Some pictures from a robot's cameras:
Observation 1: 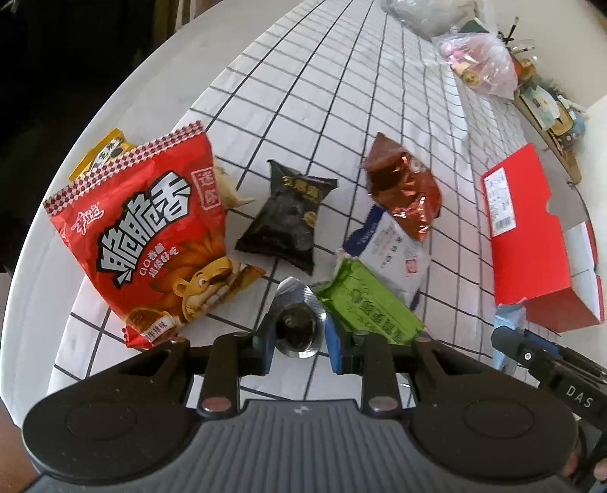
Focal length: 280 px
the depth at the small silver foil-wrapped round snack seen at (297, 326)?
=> 147 mm
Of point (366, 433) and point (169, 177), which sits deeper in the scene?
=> point (169, 177)
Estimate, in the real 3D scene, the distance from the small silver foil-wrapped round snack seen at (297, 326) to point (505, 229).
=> 309 mm
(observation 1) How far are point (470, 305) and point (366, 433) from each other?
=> 271 mm
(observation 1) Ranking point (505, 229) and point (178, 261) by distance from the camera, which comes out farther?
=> point (505, 229)
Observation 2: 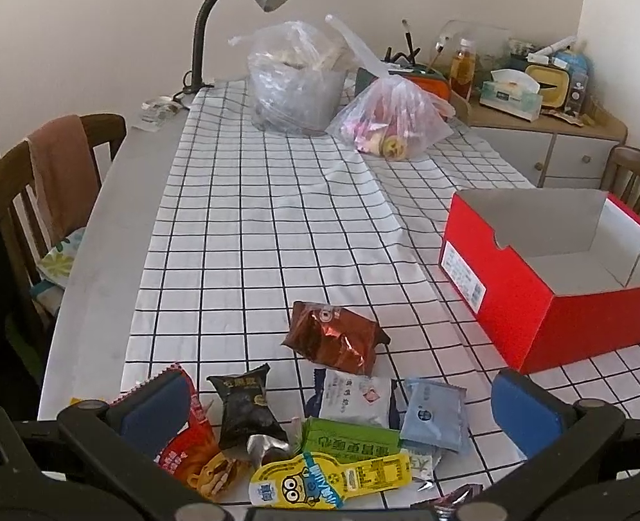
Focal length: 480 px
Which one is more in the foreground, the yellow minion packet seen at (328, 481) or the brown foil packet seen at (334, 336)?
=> the yellow minion packet
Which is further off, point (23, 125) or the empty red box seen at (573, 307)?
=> point (23, 125)
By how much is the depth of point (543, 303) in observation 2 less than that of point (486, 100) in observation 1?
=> 111 mm
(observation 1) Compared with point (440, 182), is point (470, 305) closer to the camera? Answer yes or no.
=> yes
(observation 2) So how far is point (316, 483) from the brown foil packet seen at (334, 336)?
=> 139 mm
